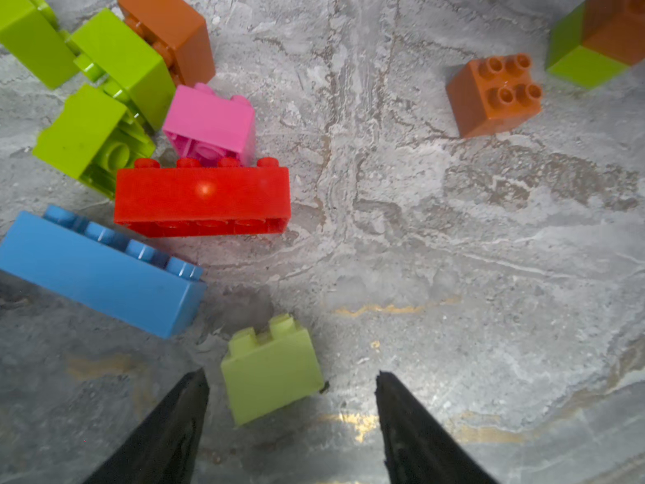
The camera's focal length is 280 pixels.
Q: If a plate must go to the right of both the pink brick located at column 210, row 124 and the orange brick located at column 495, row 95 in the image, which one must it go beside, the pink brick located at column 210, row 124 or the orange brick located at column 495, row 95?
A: the orange brick
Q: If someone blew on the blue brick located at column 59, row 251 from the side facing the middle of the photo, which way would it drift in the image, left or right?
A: left
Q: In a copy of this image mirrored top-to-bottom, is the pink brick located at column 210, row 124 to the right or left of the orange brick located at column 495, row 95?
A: left
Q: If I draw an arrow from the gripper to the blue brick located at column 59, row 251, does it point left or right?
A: left
